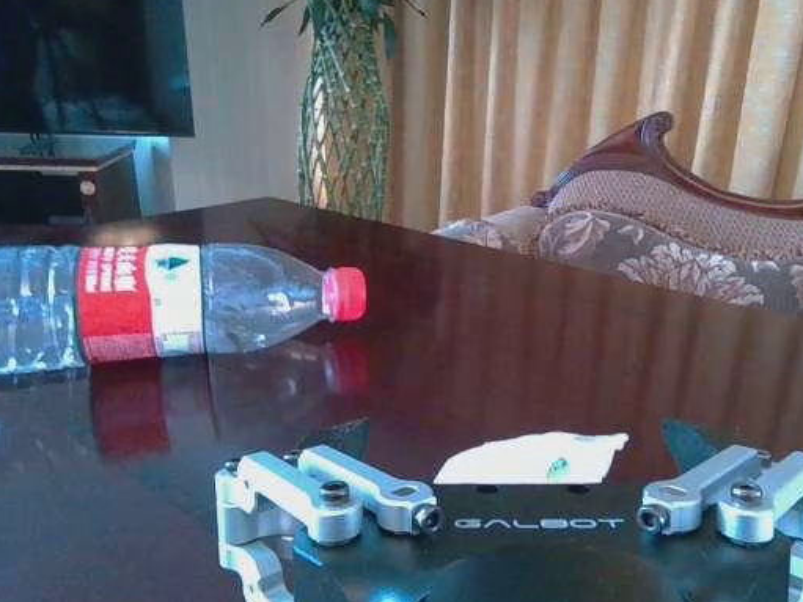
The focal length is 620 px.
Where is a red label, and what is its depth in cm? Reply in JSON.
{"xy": [112, 293], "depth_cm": 30.4}
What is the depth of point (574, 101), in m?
2.332
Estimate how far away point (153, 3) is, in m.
1.996
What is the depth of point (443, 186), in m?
2.666
